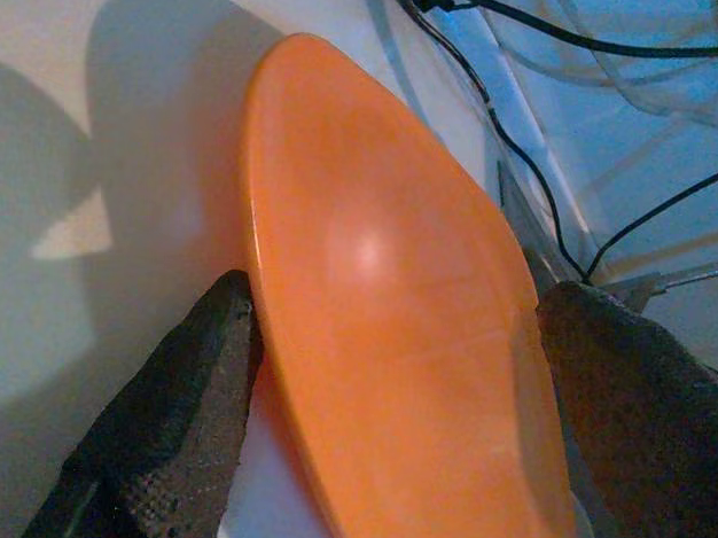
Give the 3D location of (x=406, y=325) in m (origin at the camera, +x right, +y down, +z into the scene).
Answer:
(0.018, 0.021, 0.175)

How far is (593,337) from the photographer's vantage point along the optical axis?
83 mm

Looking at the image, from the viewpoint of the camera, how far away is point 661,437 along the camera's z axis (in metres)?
0.07

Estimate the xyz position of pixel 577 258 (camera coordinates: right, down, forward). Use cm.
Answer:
(25.7, -1.2, 54.8)

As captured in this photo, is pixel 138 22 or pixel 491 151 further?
pixel 491 151

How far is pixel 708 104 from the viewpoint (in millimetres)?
412

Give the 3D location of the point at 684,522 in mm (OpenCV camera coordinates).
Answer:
(43, 34, 62)

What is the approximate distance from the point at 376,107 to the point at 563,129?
36.4cm

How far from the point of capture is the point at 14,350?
7.4 cm

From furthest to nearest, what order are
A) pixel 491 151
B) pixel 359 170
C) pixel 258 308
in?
1. pixel 491 151
2. pixel 359 170
3. pixel 258 308

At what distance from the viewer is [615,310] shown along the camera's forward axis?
0.09 metres

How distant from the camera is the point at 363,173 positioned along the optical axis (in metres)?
0.17

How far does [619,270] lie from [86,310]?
588mm

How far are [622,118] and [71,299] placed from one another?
494mm

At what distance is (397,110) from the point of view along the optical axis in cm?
18.7

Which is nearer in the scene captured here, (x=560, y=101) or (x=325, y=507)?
(x=325, y=507)

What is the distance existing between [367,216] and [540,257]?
29.6 cm

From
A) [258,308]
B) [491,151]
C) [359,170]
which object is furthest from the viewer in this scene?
[491,151]

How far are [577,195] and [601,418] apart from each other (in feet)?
1.60

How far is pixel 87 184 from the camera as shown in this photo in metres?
0.09

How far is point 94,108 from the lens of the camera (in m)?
0.10

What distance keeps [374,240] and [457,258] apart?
0.189ft
